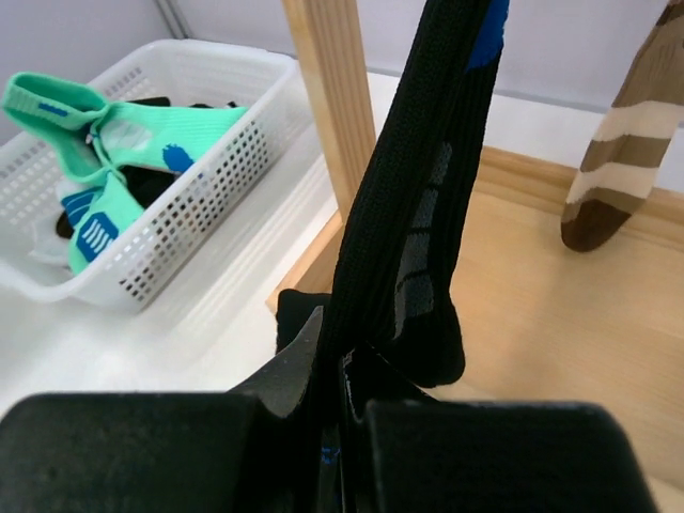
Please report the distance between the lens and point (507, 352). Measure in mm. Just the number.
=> 325
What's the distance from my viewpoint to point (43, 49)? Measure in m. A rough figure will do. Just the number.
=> 0.66
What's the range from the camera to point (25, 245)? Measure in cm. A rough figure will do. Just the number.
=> 48
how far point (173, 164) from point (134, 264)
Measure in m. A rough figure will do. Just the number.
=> 0.12
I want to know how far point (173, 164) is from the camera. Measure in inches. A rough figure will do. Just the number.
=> 17
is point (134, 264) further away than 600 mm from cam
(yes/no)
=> no
